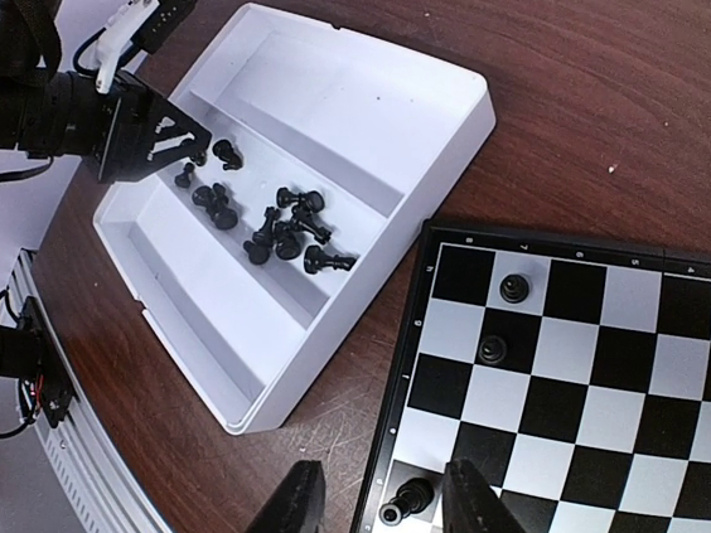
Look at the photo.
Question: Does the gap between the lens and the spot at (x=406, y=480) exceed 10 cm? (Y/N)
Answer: Y

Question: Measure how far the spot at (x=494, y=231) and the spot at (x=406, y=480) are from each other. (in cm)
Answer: Straight line: 15.0 cm.

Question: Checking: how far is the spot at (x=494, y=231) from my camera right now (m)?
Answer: Depth: 0.233 m.

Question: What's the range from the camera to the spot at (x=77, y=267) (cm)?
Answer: Roughly 44.7 cm.

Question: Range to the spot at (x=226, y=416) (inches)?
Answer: It's about 10.0 in away.

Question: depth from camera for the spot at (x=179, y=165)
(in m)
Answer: About 0.384 m.

